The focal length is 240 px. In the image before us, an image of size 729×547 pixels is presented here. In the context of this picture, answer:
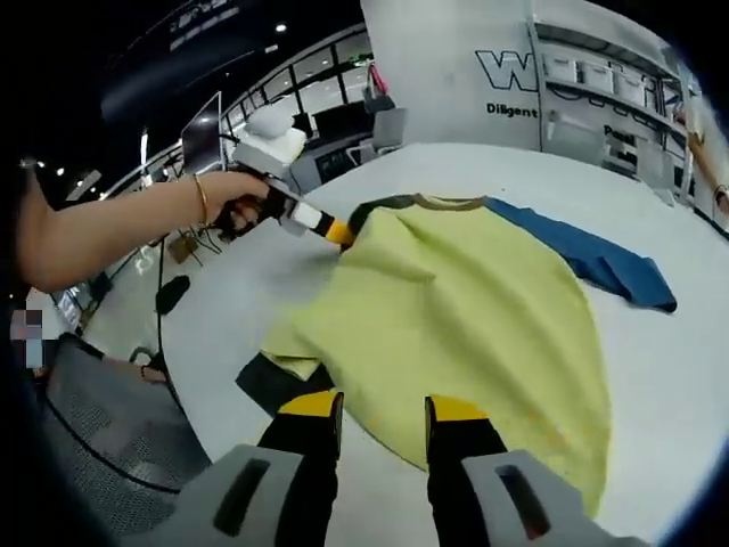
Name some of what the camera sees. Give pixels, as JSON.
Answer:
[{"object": "white wall", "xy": [456, 68]}]

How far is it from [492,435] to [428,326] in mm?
134

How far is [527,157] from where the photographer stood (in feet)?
2.032

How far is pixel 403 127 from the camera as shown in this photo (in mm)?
1706

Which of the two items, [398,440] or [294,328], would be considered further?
[294,328]

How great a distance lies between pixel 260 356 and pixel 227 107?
6293mm

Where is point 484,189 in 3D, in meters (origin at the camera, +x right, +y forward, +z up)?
(0.212, 0.418, 0.191)

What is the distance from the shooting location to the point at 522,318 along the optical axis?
18.4 centimetres

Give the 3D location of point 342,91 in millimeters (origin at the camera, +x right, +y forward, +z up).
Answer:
(-537, 2730, 2931)

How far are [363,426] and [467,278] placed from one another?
0.561ft

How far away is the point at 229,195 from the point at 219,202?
13 mm

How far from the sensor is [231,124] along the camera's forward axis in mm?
4020

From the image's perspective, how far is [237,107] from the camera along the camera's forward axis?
3.635 metres

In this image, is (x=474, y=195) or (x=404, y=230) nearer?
(x=404, y=230)

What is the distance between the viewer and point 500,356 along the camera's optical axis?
16.3cm

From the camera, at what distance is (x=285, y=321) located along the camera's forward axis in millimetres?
234

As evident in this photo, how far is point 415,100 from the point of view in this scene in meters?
1.981

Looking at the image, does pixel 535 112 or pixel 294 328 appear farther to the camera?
pixel 535 112
